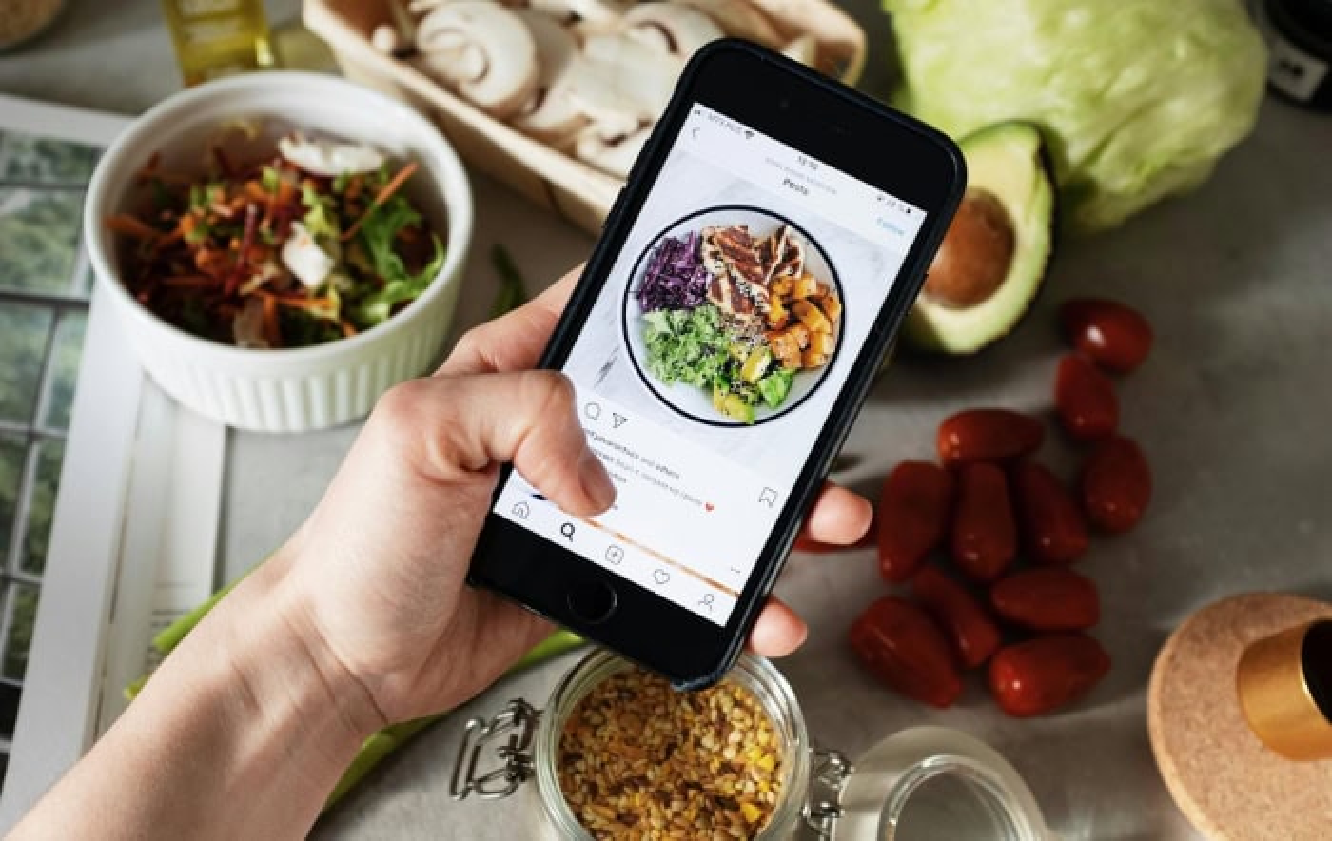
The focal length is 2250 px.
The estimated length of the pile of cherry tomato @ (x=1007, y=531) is 5 inches.
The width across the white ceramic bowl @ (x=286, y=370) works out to 4 inches.
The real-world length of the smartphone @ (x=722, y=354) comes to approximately 6 inches.
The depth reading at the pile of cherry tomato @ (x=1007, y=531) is 27 inches.
